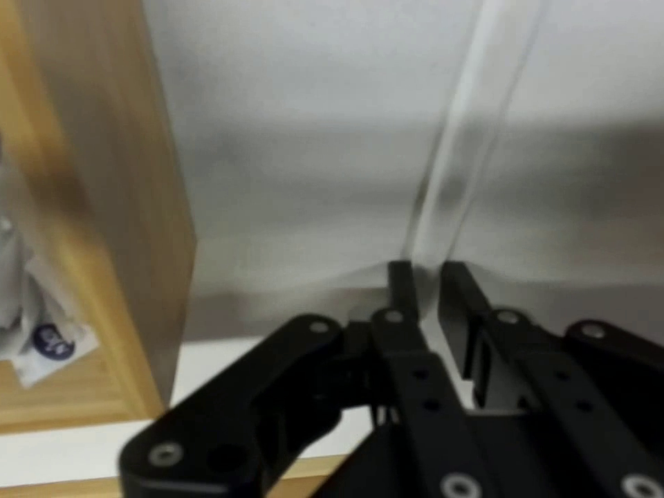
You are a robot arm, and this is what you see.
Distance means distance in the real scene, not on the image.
The Euclidean distance from the spot at pixel column 19, row 167 to the spot at pixel column 351, row 214 measures 100 millimeters.
Seen from the camera, the spot at pixel column 278, row 168 lies at a depth of 144 millimeters.
Of the two, the spot at pixel column 413, row 115 and the spot at pixel column 52, row 306, the farther is the spot at pixel column 413, row 115.
The camera sees the spot at pixel column 19, row 167 at a depth of 69 millimeters.
